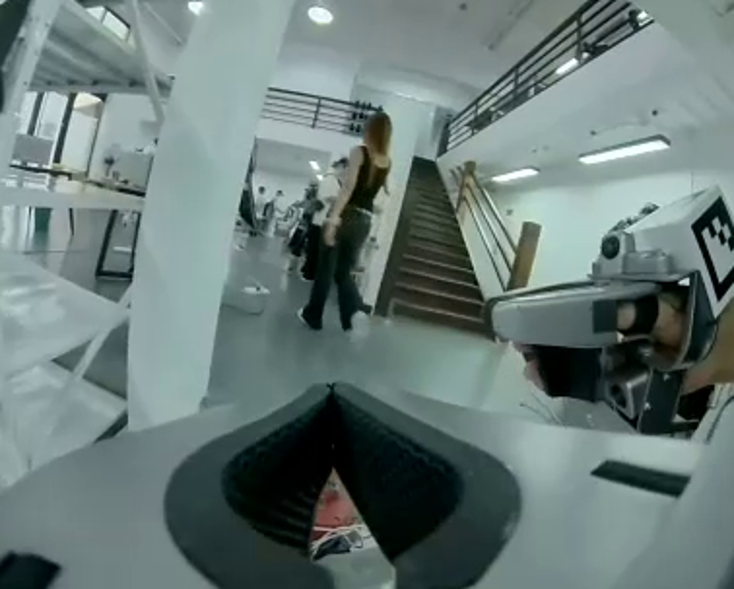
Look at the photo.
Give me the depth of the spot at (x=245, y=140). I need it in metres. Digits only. 0.84
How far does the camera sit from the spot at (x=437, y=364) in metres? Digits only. 2.12
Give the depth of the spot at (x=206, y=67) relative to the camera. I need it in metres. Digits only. 0.61
